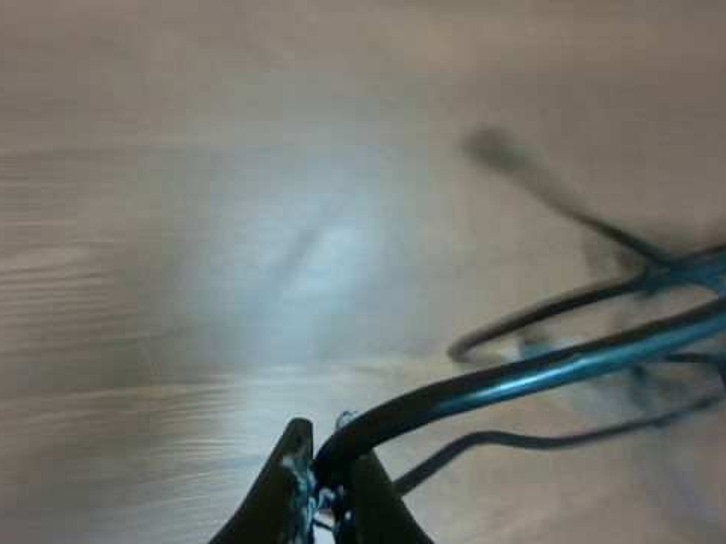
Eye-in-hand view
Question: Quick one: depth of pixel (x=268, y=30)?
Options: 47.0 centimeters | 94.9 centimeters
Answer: 47.0 centimeters

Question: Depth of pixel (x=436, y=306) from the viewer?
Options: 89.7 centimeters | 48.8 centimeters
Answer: 48.8 centimeters

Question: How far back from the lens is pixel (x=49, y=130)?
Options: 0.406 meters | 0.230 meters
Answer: 0.406 meters

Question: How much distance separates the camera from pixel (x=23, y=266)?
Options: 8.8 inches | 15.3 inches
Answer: 15.3 inches

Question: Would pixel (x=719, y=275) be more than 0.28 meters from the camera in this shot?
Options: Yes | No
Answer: Yes

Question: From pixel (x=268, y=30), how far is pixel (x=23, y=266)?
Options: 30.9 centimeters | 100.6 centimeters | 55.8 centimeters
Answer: 30.9 centimeters

